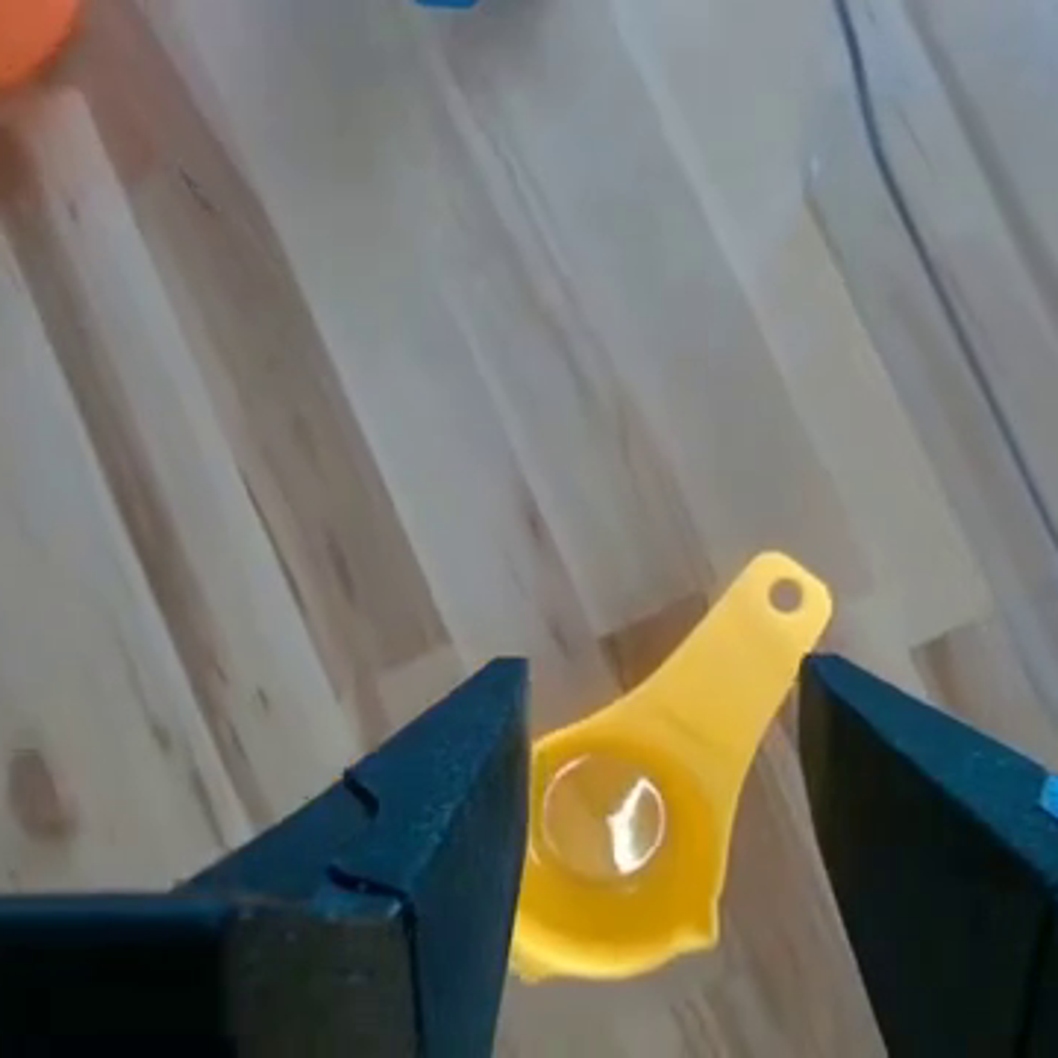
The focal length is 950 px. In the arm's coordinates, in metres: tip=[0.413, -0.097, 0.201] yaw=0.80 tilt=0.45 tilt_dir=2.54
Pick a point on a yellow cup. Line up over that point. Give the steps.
Yellow cup: at (642, 768)
Spot straight below the gripper: (671, 638)
Error right in the image ≈ -0.009 m
Error up in the image ≈ -0.038 m
Image right, in the arm's axes = (cos(yaw), sin(yaw)) = (cos(0.80), sin(0.80)) = (0.697, 0.717)
Image up, in the arm's axes = (-sin(yaw), cos(yaw)) = (-0.717, 0.697)
Move = error right * image right + error up * image up = -0.009 * (0.697, 0.717) + (-0.038) * (-0.717, 0.697) = (0.021, -0.033) m
Target = tip + move = (0.413, -0.097) + (0.021, -0.033) = (0.434, -0.130) m
Length of the move = sqrt(0.021^2 + (-0.033)^2) = 0.039 m
Lined up before the move (within 0.02 m)? 0.039 >= 0.02, so no
